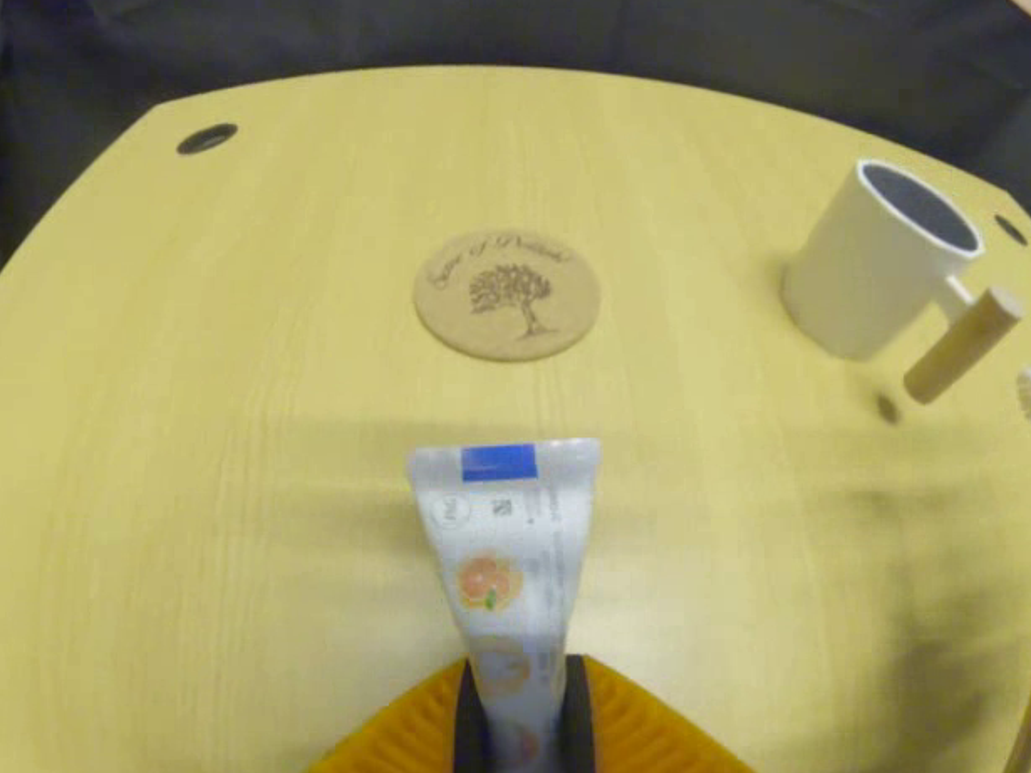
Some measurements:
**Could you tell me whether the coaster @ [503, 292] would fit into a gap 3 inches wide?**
No

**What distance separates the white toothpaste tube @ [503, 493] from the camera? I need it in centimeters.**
10.9

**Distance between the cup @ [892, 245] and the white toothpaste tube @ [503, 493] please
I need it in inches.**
8.9

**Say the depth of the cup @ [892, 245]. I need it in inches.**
7.6

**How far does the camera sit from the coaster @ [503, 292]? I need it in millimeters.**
265

